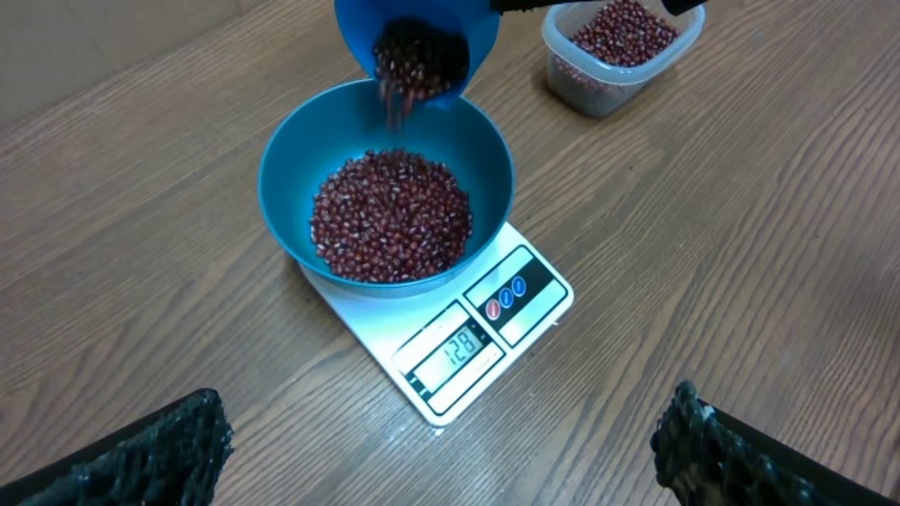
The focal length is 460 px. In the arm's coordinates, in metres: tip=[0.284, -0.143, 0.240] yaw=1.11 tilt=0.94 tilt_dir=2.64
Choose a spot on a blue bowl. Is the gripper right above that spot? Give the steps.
Blue bowl: pixel (335, 127)
Spot straight below the gripper: (431, 471)
Gap right in the image: about -0.080 m
Gap up in the image: about 0.233 m
Image right, in the arm's axes = (cos(yaw), sin(yaw)) = (cos(1.11), sin(1.11)) = (0.445, 0.896)
Image up, in the arm's axes = (-sin(yaw), cos(yaw)) = (-0.896, 0.445)
Move = gap right * image right + gap up * image up = -0.080 * (0.445, 0.896) + 0.233 * (-0.896, 0.445) = (-0.244, 0.032) m
Target = tip + move = (0.284, -0.143) + (-0.244, 0.032) = (0.040, -0.111) m
Distance to move = sqrt((-0.244)^2 + 0.032^2) = 0.246 m
Lined up (within 0.02 m)? 0.246 >= 0.02, so no
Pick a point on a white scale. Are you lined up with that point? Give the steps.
White scale: pixel (445, 336)
Spot straight below the gripper: (431, 471)
Gap right in the image: about 0.008 m
Gap up in the image: about 0.090 m
Image right, in the arm's axes = (cos(yaw), sin(yaw)) = (cos(1.11), sin(1.11)) = (0.445, 0.896)
Image up, in the arm's axes = (-sin(yaw), cos(yaw)) = (-0.896, 0.445)
Move = gap right * image right + gap up * image up = 0.008 * (0.445, 0.896) + 0.090 * (-0.896, 0.445) = (-0.077, 0.047) m
Target = tip + move = (0.284, -0.143) + (-0.077, 0.047) = (0.207, -0.096) m
Distance to move = sqrt((-0.077)^2 + 0.047^2) = 0.090 m
Lined up (within 0.02 m)? 0.090 >= 0.02, so no
